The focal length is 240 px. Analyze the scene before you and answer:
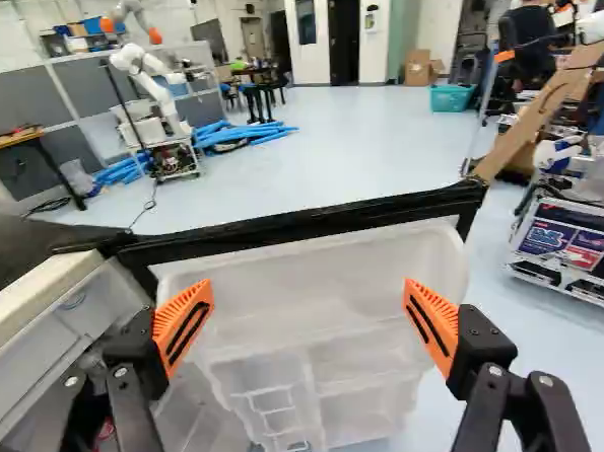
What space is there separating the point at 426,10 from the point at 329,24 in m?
2.15

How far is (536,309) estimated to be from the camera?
994 millimetres

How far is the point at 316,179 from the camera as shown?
2.23 m

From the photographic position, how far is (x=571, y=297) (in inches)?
39.92

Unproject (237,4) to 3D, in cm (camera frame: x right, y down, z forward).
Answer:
(-167.6, -572.2, 631.3)

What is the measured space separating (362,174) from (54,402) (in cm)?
228.4

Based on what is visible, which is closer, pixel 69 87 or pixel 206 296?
pixel 206 296

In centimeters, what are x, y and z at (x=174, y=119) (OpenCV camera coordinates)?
(-125.0, -104.5, 240.2)

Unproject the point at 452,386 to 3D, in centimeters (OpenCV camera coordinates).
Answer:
(7.5, 8.0, 11.6)

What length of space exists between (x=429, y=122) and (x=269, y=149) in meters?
2.18

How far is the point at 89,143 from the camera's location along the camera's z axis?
2560 mm

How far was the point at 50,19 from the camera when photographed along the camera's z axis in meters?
4.49

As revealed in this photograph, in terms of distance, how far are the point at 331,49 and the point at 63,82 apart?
19.023 feet

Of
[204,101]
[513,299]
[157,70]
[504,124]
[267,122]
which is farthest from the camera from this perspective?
[267,122]

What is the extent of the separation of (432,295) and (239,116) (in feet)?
16.13

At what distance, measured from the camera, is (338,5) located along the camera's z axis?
5.57 m

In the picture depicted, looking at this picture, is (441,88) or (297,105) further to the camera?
(297,105)

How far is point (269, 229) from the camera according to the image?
268mm

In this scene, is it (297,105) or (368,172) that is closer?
(368,172)

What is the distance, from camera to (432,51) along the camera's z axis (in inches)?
208.36

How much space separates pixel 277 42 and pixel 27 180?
7077 millimetres

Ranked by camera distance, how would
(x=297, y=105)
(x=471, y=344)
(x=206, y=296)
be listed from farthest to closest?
1. (x=297, y=105)
2. (x=206, y=296)
3. (x=471, y=344)

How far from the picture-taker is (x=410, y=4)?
5040 mm
